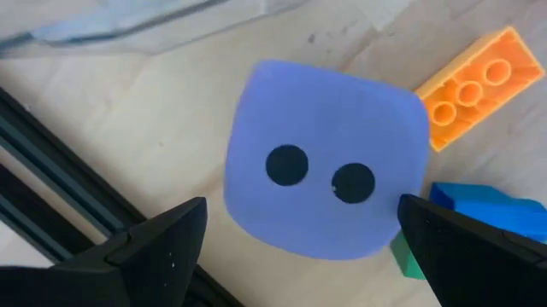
- Determine if the end effector, advanced 3 centimetres along its pointing direction, would still be short of the orange brick seen at (497, 68). True or false?
- true
- Distance, please: fingertips to the purple die. Reply in plain English.
- Distance is 2.6 centimetres.
- Is the orange brick seen at (497, 68) within 4.9 centimetres of the gripper's line of approach? True or false?
- false
- State whether the green brick seen at (407, 263) appears left or right of the gripper. Reply in plain English.
- Easy: right.
- How far in front of the tool tip does the green brick seen at (407, 263) sit along the gripper's pointing direction, ignoring sideways offset? Reply in plain English.
- Around 4.0 centimetres forward.
- wrist view, how much up or down to line the jaws with the green brick seen at (407, 263)? Reply in plain English.
- Looks like 6.4 centimetres down.
